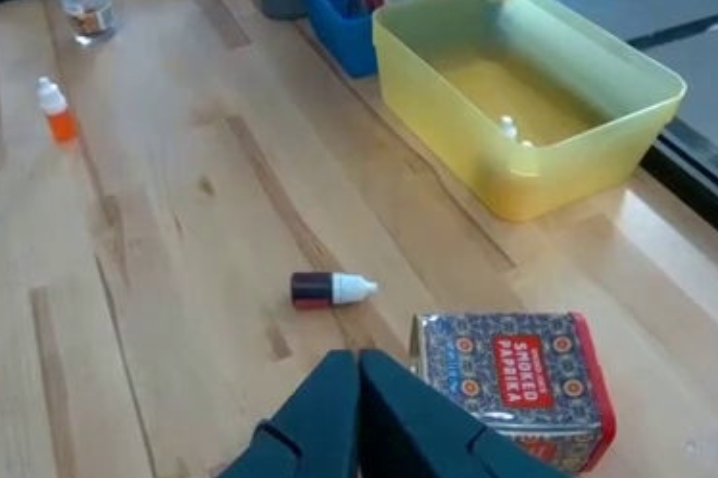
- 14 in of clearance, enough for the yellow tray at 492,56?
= yep
